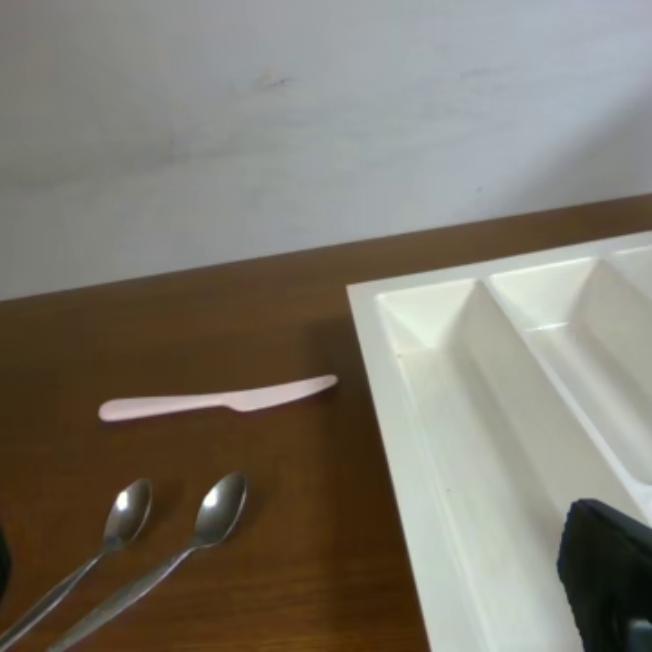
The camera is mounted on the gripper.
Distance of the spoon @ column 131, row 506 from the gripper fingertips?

26.1 cm

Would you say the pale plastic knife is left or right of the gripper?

left

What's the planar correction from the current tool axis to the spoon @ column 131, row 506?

left by 8.8 cm; down by 16.4 cm

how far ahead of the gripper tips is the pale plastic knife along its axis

27.7 cm

